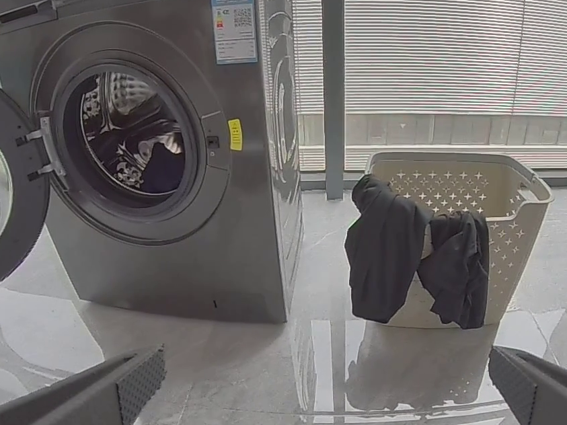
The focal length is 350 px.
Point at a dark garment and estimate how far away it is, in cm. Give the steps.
Position in the image: (453, 273)
Opposite edges: (417, 267), (488, 271)
Size in the image = √((488 − 417)² + (271 − 267)²) = 71 px
True size ≈ 13.2 cm
Depth = focal length × true size ÷ size in the image = 350 × 13.2 ÷ 71 = 65.1 cm
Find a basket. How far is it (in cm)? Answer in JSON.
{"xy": [494, 187], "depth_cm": 83.8}
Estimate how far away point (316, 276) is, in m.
0.959
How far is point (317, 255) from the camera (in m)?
1.046
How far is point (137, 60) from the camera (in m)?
0.549
